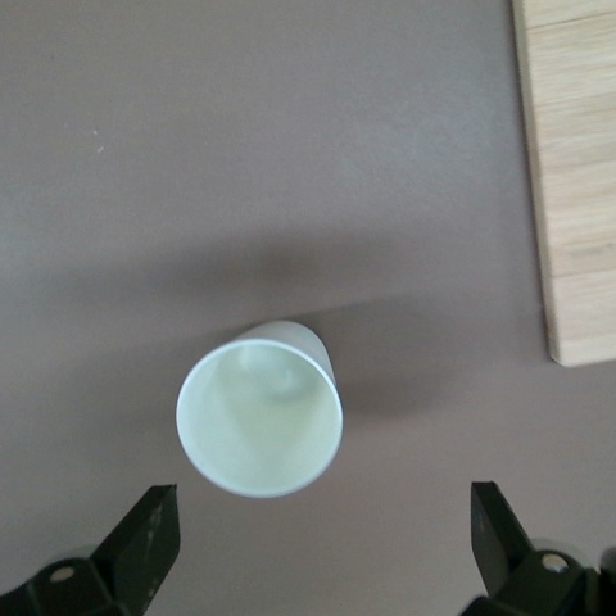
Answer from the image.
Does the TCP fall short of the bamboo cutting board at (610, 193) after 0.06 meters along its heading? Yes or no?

Yes.

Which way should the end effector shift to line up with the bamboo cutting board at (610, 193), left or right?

The bamboo cutting board at (610, 193)? right.

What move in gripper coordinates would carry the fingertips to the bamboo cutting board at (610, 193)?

It's 0.151 meters to the right, 0.111 meters up and 0.120 meters forward in the gripper's frame.

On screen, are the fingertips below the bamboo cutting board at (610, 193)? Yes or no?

Yes.

